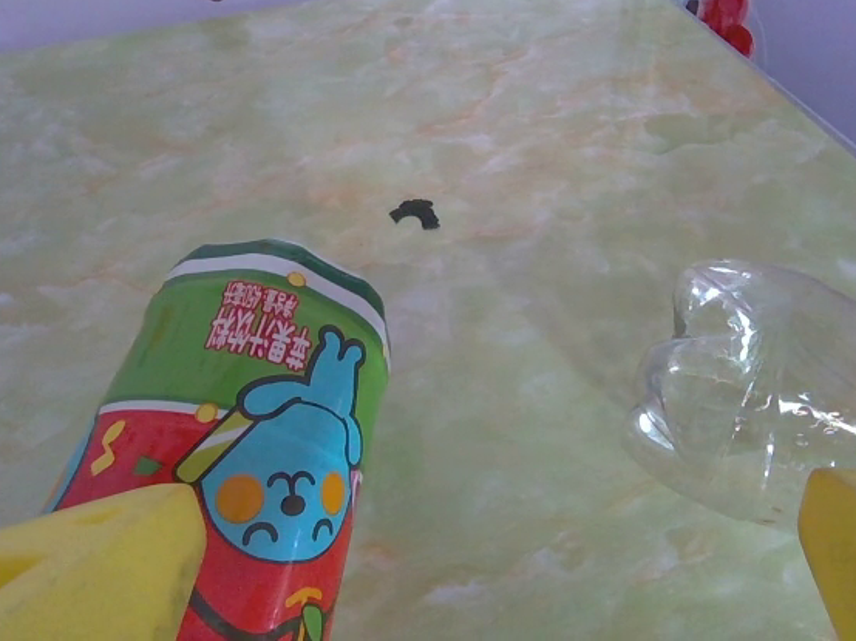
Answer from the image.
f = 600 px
L/R of the bottle located at (247, 385) w.r.t. gripper: Left
